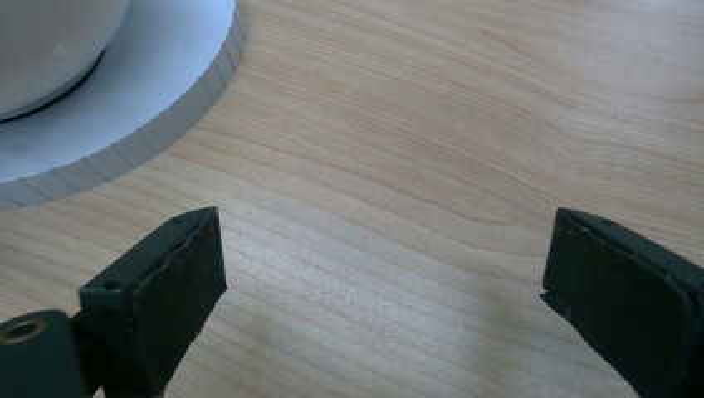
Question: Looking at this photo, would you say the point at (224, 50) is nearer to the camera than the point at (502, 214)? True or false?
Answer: false

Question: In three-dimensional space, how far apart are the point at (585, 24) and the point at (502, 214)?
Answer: approx. 0.120 m

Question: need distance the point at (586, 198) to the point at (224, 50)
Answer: approx. 0.155 m

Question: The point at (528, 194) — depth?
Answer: approx. 0.133 m

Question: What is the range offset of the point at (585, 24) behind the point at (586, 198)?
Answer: approx. 0.044 m

